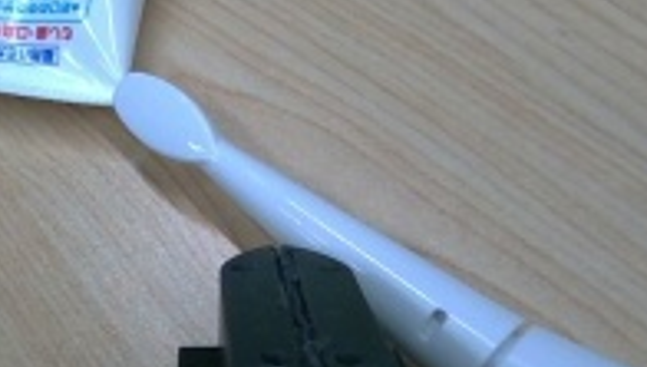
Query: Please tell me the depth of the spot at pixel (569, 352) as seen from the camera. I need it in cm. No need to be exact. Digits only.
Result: 9
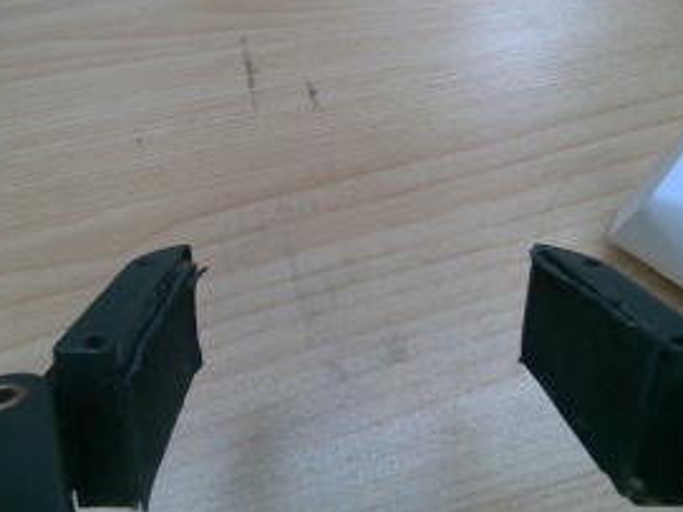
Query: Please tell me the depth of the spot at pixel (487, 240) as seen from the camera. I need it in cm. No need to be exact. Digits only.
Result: 16
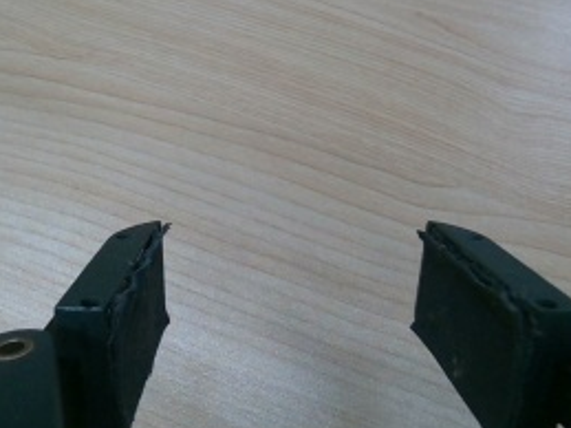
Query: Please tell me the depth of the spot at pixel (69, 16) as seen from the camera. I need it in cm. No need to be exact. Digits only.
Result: 21
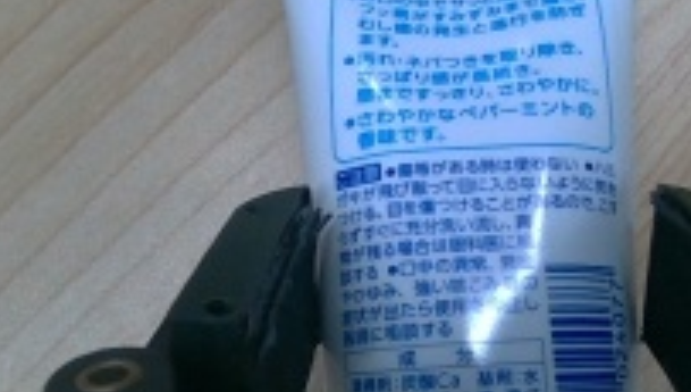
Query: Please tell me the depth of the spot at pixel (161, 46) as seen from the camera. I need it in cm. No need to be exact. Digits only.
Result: 13
